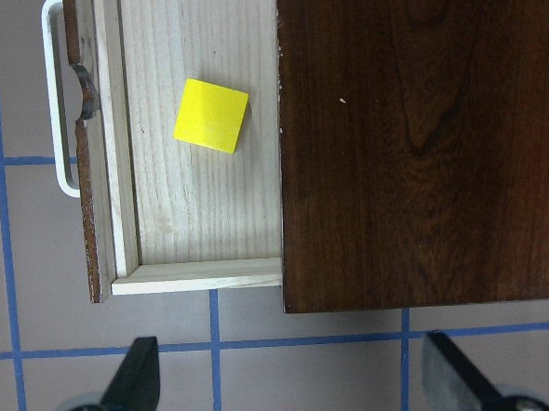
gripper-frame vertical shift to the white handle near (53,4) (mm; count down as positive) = -184
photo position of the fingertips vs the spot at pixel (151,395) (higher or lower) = higher
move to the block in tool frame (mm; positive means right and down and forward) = -48, -95, 194
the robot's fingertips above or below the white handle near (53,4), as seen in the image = below
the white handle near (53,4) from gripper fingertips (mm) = 326
